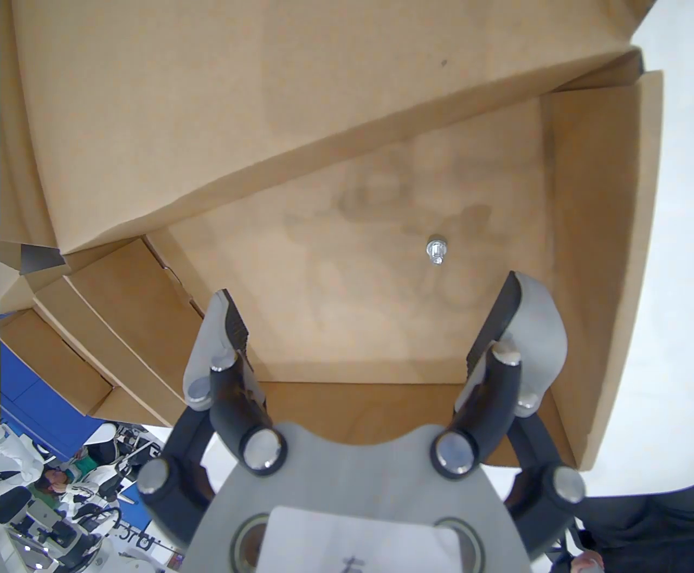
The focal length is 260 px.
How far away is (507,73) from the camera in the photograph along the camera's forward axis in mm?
67

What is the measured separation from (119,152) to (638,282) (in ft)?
0.740

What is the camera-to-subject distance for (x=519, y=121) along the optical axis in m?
0.121

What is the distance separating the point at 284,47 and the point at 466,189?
10.9cm

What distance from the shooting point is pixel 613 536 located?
0.618 metres

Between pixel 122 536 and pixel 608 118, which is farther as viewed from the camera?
pixel 122 536

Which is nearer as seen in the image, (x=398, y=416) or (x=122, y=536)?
(x=398, y=416)

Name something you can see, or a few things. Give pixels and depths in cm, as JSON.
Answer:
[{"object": "bolt", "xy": [436, 250], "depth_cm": 15.4}]

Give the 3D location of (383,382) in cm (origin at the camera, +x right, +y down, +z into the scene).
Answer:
(2.7, 10.1, 24.7)

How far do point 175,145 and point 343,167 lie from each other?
86 millimetres

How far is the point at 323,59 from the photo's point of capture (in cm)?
7.9

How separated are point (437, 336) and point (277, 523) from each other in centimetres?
17.5

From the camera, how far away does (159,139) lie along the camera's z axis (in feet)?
0.353

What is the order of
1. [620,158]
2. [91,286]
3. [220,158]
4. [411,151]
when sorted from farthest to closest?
[91,286] > [411,151] > [220,158] > [620,158]

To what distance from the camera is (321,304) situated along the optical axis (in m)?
0.215

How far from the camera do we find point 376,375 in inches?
9.61

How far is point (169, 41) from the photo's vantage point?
9.2 cm

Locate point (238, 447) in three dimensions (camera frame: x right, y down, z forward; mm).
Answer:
(-30, 43, 63)
